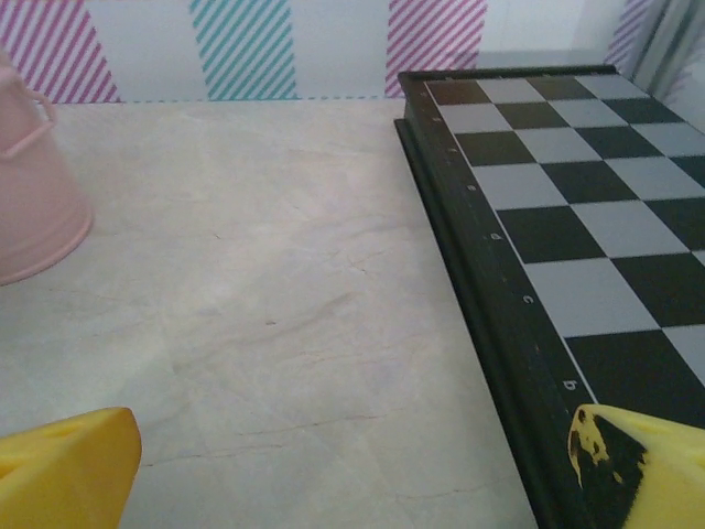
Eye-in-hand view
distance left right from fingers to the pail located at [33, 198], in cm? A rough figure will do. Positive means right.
-17
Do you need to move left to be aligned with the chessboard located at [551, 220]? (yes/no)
No.
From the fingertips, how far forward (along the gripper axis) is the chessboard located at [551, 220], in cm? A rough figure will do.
14
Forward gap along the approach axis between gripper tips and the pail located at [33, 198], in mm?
152
